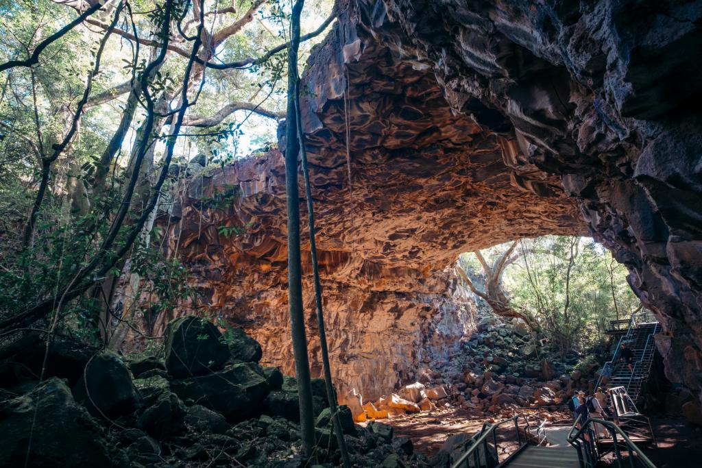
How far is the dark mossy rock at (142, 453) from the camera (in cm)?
333.0
